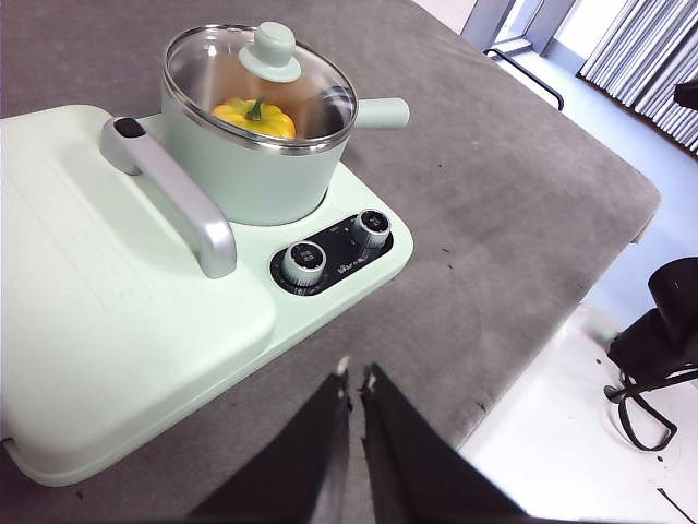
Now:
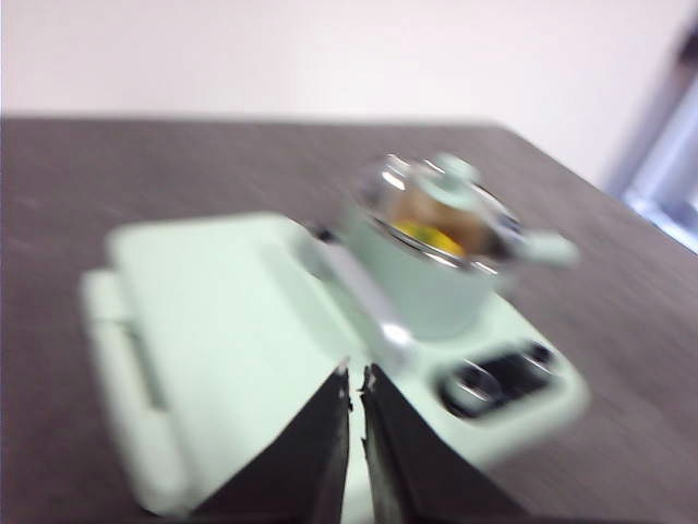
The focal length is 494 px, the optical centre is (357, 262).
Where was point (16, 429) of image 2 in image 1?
out of view
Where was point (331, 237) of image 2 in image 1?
[140, 132]
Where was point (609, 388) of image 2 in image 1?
[445, 235]
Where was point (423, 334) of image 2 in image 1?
[262, 218]
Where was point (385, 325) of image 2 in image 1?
[208, 225]
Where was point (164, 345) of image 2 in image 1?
out of view
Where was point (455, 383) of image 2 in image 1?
[296, 266]
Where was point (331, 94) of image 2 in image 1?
out of view
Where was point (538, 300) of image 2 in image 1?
[386, 160]
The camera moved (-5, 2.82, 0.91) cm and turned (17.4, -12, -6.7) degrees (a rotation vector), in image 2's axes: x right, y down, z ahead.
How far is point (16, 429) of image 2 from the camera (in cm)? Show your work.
Same point in image 1: out of view, so can't triangulate
Depth by eye ≈ 33.7 cm
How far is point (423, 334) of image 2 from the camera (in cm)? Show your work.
Same point in image 1: (262, 218)
Lens distortion: small
Corrected for the turn = (262, 218) rotated by (-17.4, 12, 6.7) degrees = (363, 365)
Parallax in x = 363 − 423 = -60 px
Pixels from centre = 363 − 357 = 6 px
Depth = (focal length × move right − pixels from centre × move ahead) / parallax = (494 × (-5) − 6 × 0.91) / (-60) = (-2470 − 5.46) / (-60) = -2475.46 / (-60) = 41.3 cm
